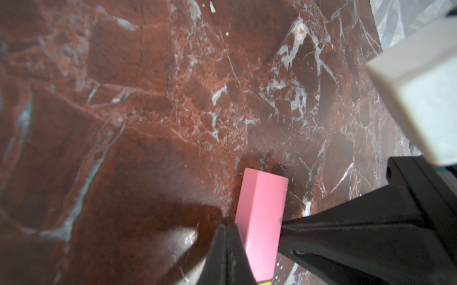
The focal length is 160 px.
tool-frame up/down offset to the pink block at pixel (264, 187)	up by 2.0 cm
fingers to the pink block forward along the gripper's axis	1.4 cm
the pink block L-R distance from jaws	right by 2.3 cm
